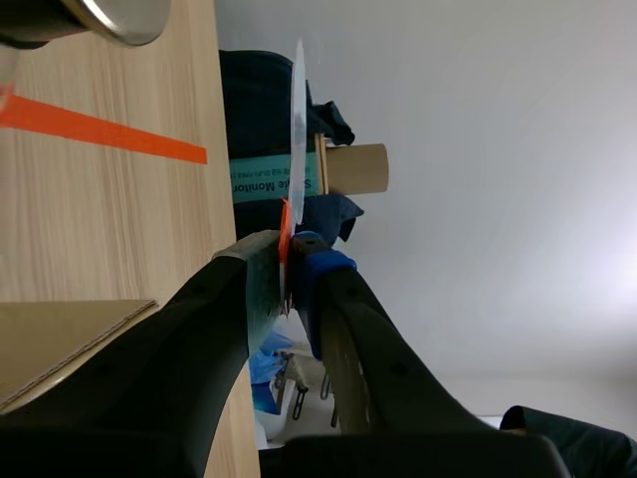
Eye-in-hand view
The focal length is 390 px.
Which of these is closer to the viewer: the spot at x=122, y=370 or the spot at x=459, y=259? the spot at x=122, y=370
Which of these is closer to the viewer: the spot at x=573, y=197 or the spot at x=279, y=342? the spot at x=573, y=197
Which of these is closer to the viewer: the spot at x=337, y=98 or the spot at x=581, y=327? the spot at x=337, y=98
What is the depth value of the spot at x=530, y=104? 96.0 centimeters
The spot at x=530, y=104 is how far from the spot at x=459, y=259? 63.9 centimeters
